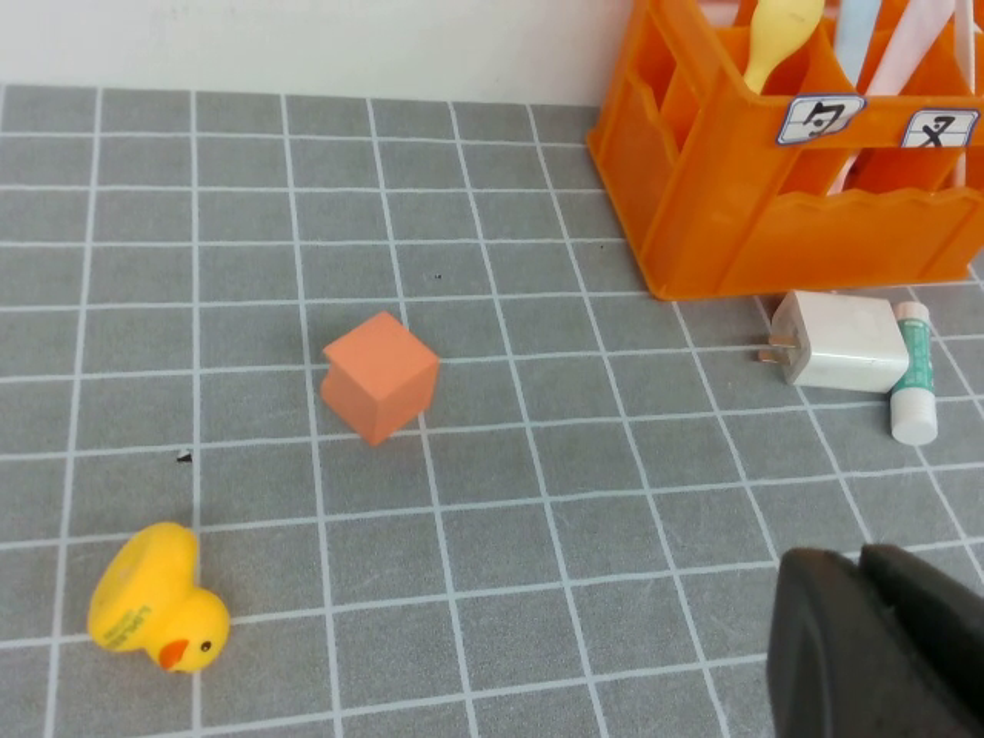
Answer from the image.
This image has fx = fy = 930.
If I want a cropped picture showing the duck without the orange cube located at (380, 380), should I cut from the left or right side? right
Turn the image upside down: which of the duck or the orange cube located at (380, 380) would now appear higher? the duck
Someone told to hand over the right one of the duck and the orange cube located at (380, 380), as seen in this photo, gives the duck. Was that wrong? yes
